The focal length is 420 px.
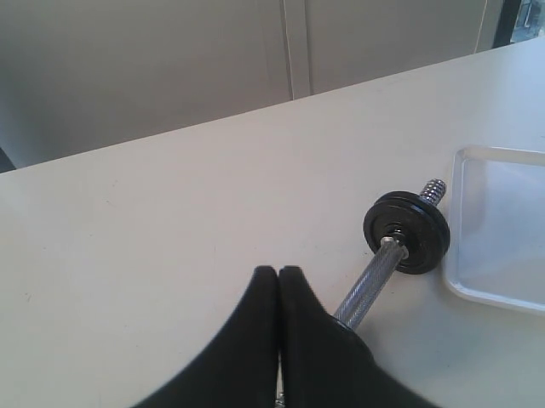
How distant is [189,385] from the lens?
0.211 ft

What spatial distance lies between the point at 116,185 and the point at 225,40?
1.773ft

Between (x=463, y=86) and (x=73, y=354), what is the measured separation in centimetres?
76.4

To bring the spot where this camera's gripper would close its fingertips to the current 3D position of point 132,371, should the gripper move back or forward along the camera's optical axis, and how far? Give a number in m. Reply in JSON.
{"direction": "forward", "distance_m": 0.317}

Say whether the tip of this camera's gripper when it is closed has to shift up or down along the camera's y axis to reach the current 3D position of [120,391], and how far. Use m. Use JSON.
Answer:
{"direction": "down", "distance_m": 0.174}

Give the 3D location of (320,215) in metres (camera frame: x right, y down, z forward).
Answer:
(0.068, 0.042, 0.575)

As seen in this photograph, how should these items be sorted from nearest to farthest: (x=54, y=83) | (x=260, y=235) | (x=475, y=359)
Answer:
(x=475, y=359)
(x=260, y=235)
(x=54, y=83)

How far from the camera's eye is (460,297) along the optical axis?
45.7 cm

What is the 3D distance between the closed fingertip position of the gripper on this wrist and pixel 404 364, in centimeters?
34.7

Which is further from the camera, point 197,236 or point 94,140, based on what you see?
point 94,140

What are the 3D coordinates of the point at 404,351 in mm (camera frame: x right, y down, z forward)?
(133, 165, 419)

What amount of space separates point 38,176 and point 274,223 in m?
0.434

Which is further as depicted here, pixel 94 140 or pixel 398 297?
pixel 94 140

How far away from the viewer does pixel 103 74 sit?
1.017 m

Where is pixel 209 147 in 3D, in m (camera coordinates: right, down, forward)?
(-0.108, -0.066, 0.731)

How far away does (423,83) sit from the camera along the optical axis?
0.821m

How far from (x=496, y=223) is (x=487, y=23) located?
0.962 meters

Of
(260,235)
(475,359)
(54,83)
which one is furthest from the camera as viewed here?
(54,83)

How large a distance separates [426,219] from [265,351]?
391mm

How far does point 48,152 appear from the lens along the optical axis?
1095 mm

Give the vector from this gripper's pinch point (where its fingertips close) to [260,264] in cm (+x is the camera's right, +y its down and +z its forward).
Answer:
(-1.5, 6.7, 40.2)

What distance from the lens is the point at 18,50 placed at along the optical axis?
0.929 m

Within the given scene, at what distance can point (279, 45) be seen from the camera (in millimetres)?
1104

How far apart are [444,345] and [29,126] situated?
1.028 metres

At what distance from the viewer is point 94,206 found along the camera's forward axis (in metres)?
0.643

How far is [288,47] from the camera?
3.651ft
